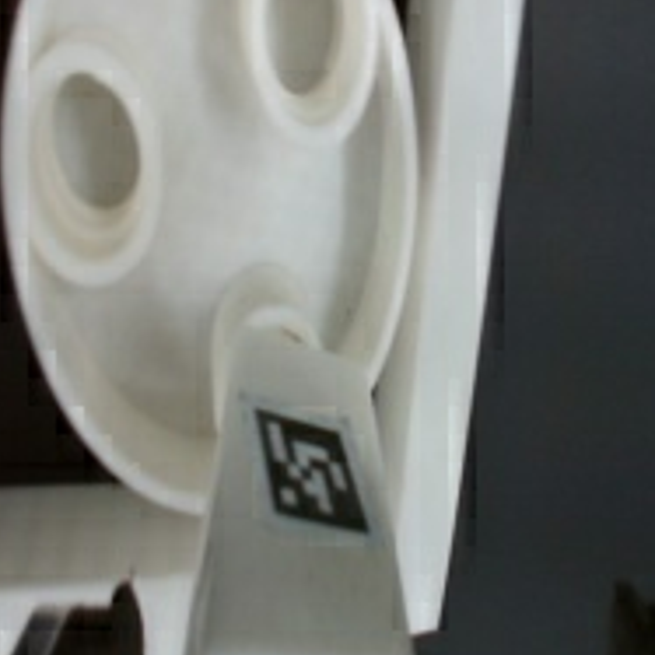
Check if the surface at <82, 257> is closer to camera than the surface at <141, 362>. Yes or no?
Yes.

How much distance separates the camera from the surface at <117, 453>, in cm?
15.1 cm.

What's the distance to the surface at <243, 127> from the camera position, in cm?
15.9 cm.

